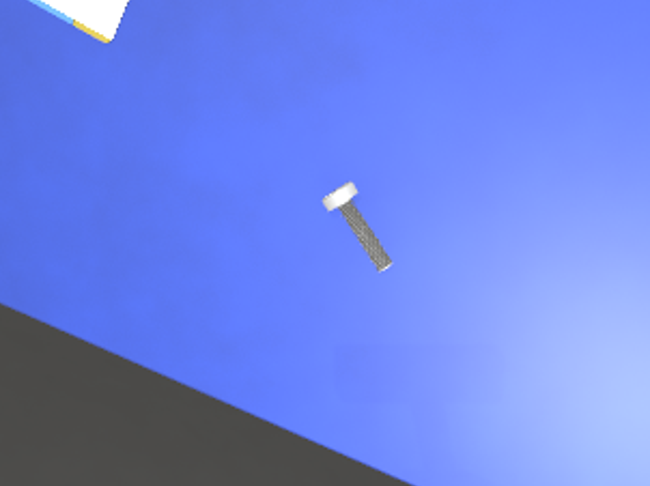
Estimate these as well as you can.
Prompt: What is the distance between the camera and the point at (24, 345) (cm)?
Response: 87.6 centimetres.

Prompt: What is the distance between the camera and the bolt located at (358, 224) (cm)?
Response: 24.1 centimetres.

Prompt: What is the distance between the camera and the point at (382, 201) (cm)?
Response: 24.9 centimetres.

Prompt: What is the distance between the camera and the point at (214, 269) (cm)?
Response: 25.9 centimetres.

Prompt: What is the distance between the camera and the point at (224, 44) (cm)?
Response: 24.4 centimetres.

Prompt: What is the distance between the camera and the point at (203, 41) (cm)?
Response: 24.4 centimetres.

